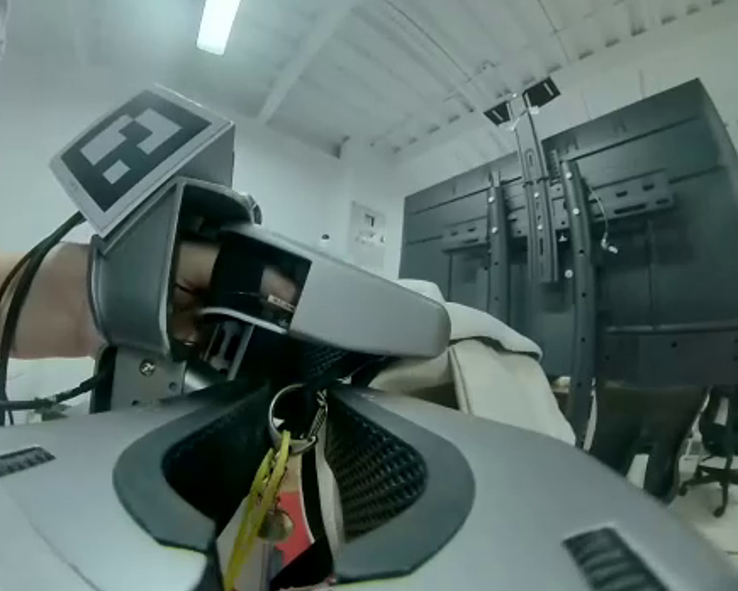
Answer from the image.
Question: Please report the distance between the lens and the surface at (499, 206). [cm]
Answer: Somewhere near 74.7 centimeters.

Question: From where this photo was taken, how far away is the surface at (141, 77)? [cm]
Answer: About 115.3 centimeters from the camera.

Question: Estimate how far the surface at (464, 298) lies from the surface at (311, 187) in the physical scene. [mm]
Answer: Estimated: 2024 millimeters.

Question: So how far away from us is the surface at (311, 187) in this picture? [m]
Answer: Its depth is about 2.393 meters.

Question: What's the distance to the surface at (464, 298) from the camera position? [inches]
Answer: The surface at (464, 298) sits about 37.8 inches away.

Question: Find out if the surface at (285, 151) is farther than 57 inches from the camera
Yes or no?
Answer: yes

